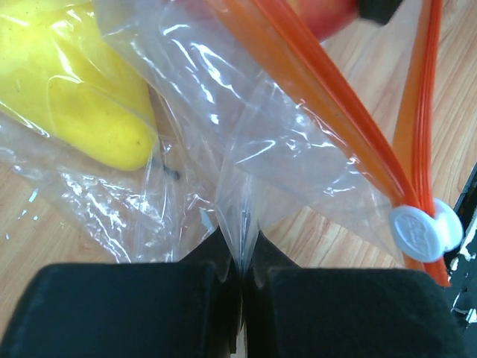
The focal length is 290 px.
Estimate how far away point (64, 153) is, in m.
0.168
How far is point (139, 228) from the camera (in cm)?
16.3
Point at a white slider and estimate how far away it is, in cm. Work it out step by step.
Location: (417, 231)
Edges: (422, 211), (435, 261)
Apparent size = √((435 − 422)² + (261 − 211)²) = 52 px
Real size ≈ 1.3 cm
Distance from the camera = focal length × real size / apparent size = 290 × 1.3 / 52 = 7.2 cm
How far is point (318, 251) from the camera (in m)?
0.162
